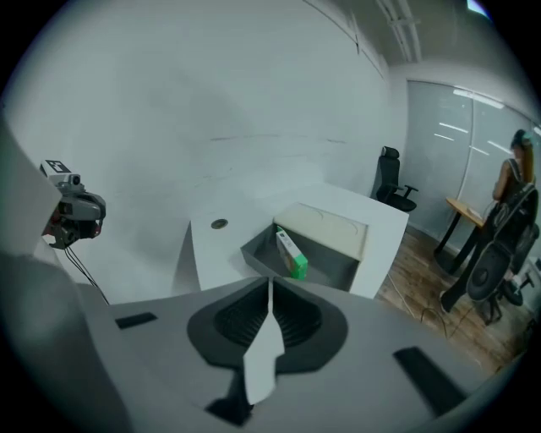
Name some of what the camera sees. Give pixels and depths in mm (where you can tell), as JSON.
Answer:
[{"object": "bandage box", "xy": [292, 250], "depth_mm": 248}, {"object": "person", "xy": [516, 173]}]

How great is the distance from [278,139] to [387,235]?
62.5 centimetres

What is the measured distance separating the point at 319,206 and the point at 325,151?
475 millimetres

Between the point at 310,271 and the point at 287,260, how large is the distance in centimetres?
6.9

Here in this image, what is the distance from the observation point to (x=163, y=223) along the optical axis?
44.7cm

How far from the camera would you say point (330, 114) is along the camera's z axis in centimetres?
67.6

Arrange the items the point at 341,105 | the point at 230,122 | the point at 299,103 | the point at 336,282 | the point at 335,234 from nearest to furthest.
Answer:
the point at 336,282 < the point at 335,234 < the point at 230,122 < the point at 299,103 < the point at 341,105

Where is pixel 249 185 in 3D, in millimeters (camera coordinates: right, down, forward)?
(-104, -143, 603)

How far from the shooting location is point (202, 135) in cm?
40.5

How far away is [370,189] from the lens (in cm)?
160.5

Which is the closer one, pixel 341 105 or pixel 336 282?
pixel 336 282

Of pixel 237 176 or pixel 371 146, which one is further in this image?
pixel 371 146

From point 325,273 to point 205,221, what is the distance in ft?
1.535

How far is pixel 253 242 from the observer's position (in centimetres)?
31.8

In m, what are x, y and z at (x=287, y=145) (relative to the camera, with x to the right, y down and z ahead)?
(0.087, -0.364, 0.619)

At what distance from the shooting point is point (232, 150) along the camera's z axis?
49.0cm

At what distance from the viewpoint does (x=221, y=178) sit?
0.517 metres

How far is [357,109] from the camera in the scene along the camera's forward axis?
2.610 ft
